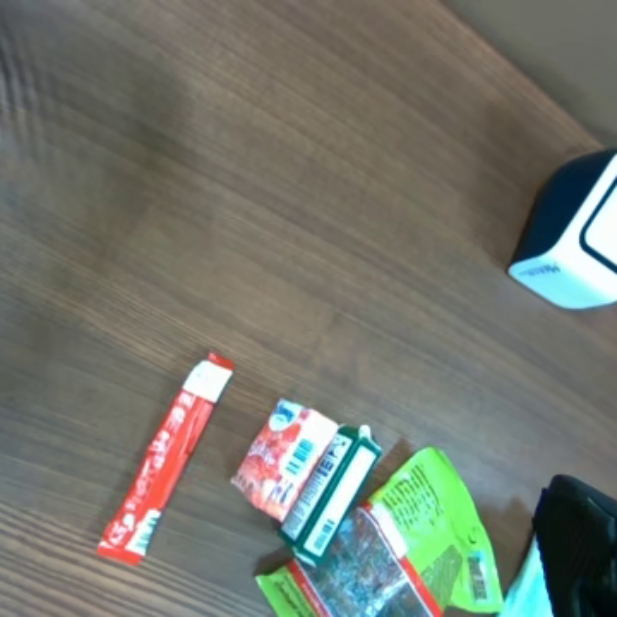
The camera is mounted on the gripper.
The correct sideways move for the gripper to avoid the snack packet located at 293,437 is to the left.
The answer for where the snack packet located at 293,437 is vertically in the image relative to the long red packet located at 127,537 is up.
Left/right direction to push the long red packet located at 127,537 to the snack packet located at 293,437: right.
